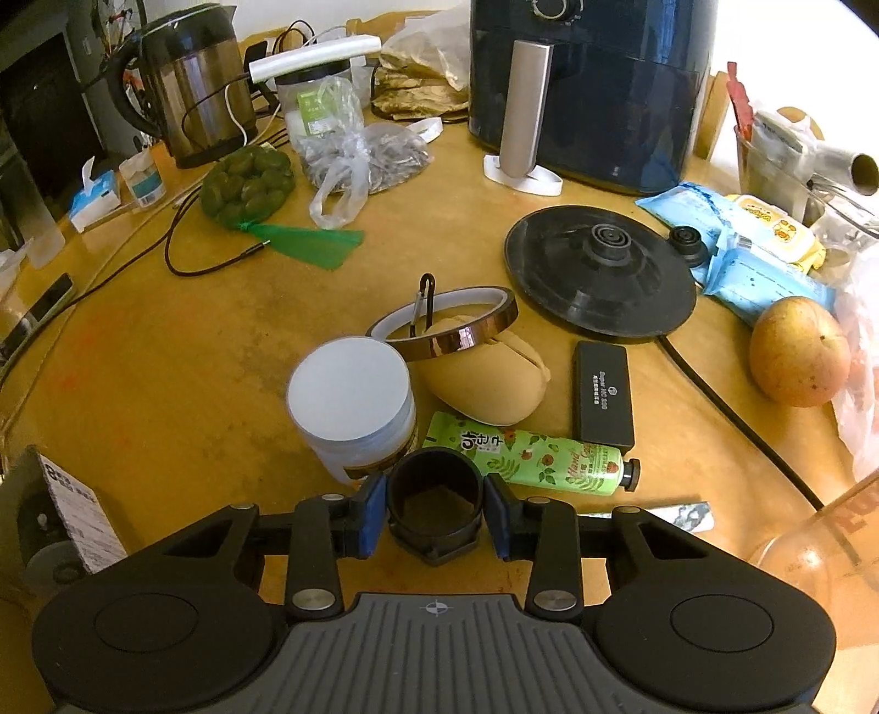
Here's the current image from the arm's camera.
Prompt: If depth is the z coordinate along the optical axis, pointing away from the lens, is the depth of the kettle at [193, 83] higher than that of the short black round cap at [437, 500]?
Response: Yes.

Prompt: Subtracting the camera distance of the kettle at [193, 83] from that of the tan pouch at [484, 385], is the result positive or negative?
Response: Negative.

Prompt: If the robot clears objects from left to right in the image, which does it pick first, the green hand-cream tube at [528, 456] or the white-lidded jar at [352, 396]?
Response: The white-lidded jar.

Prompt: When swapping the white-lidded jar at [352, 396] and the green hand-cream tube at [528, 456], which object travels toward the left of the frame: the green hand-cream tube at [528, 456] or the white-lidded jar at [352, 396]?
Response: The green hand-cream tube.

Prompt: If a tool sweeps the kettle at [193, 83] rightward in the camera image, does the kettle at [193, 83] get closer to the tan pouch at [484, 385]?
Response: Yes.

